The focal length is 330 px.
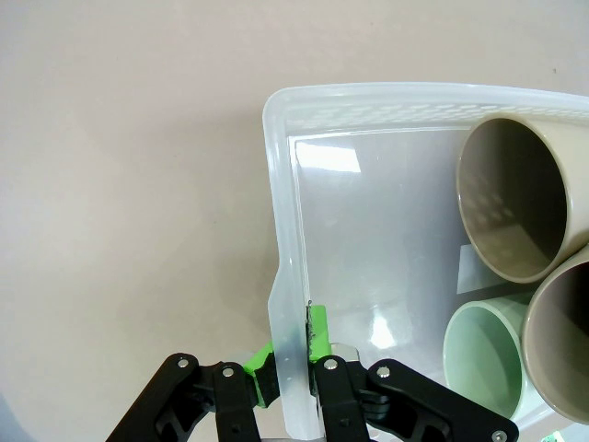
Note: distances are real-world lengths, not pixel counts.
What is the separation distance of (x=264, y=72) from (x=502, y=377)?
0.802 feet

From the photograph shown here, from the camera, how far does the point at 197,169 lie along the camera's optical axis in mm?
218

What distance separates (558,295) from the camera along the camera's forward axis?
0.12 metres

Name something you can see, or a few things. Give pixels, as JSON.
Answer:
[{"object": "basket", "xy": [281, 231]}]

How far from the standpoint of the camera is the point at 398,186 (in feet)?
0.61

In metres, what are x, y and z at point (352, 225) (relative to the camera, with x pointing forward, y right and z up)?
(0.191, 0.034, 0.000)

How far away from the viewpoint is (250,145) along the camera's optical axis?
0.21 meters

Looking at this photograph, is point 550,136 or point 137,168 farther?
point 137,168

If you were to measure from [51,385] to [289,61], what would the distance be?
41.3 centimetres

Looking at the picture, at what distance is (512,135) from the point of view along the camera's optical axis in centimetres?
14.4

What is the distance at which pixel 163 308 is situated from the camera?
0.24 meters

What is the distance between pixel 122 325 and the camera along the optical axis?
0.825ft

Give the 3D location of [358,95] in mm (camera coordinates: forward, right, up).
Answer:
(109, 22, 46)

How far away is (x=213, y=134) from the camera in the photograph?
212 mm

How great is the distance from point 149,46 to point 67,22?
0.09 meters

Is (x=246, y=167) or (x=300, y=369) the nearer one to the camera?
(x=300, y=369)

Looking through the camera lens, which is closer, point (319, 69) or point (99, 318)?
point (319, 69)

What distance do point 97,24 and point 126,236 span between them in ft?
0.56
